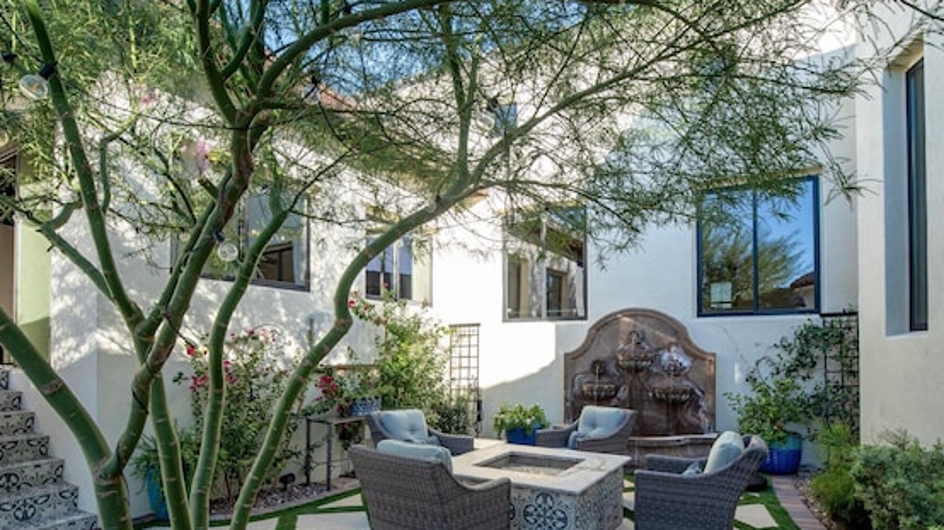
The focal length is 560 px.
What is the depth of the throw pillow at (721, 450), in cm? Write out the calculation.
Edge pixels: (703, 472), (741, 435)
Actual span ≈ 35.9 cm
Span in the image = √((741 − 703)² + (472 − 435)²) = 53 px
Distance from the camera = focal length × actual span / span in the image = 560 × 35.9 / 53 = 379.3 cm
